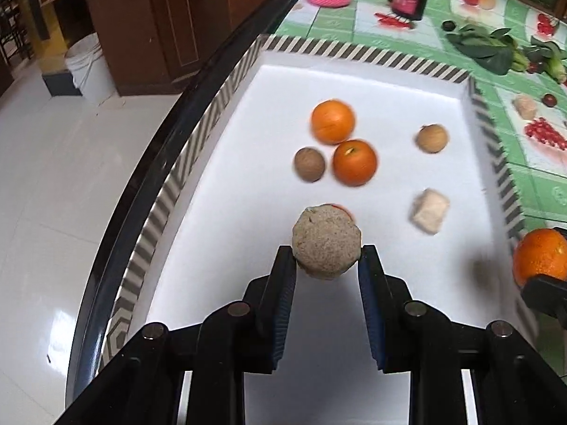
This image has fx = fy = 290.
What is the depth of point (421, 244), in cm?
18.1
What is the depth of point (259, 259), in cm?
16.6
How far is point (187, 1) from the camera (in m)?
1.070
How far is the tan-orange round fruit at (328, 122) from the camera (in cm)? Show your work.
Real size ~ 3.4 cm
Edges: (312, 131), (352, 111)
Size in the image = sqrt((352 - 312)**2 + (131 - 111)**2) = 45 px
Distance = focal length * real size / size in the image = 290 * 3.4 / 45 = 21.9 cm
